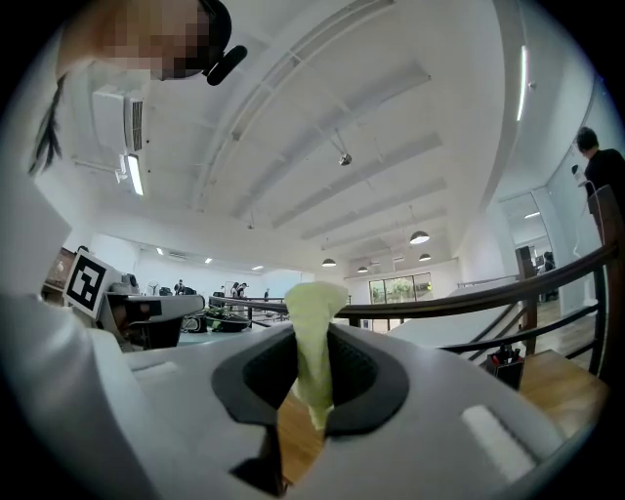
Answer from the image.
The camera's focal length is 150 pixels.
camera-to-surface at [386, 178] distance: 3.43 m.
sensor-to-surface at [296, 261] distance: 6.70 m.
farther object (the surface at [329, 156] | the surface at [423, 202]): The surface at [423, 202].
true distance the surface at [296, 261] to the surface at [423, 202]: 5.49 m.
